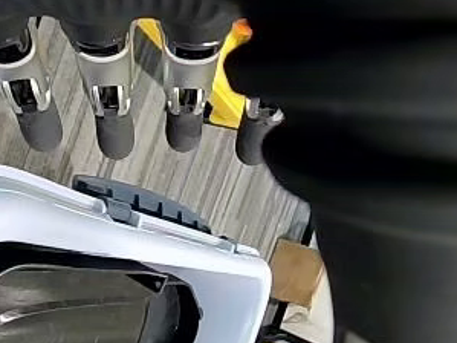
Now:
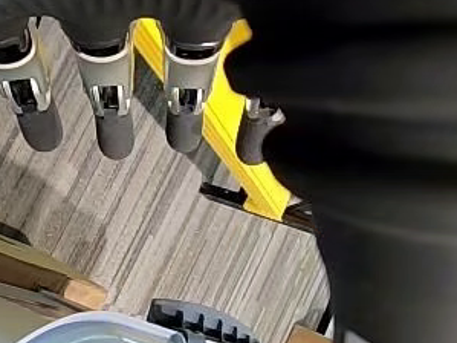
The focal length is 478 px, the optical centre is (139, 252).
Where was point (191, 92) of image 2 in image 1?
on the gripper
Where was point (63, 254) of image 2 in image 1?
hidden
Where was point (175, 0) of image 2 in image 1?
on the gripper
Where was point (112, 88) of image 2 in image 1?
on the gripper
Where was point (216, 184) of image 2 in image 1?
hidden
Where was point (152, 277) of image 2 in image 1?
hidden
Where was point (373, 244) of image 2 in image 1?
on the gripper
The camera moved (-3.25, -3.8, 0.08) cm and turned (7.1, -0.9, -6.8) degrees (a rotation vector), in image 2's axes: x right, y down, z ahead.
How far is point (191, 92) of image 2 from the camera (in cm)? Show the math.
Same point in image 1: it moves with the camera, so can't triangulate
Depth by eye ≈ 16.0 cm
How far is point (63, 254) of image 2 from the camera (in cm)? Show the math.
Same point in image 1: hidden, so can't triangulate
Depth by eye ≈ 77.0 cm
